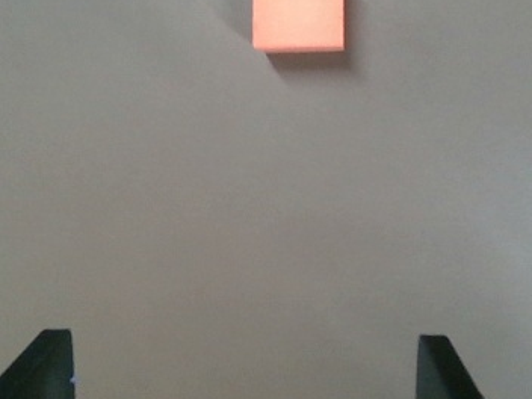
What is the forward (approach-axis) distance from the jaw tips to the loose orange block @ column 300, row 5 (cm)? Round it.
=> 25
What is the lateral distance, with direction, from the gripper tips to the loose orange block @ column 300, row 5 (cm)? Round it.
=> right 2
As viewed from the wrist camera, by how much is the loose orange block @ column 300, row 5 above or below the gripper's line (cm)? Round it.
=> up 14
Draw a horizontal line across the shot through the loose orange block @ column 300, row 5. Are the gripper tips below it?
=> yes
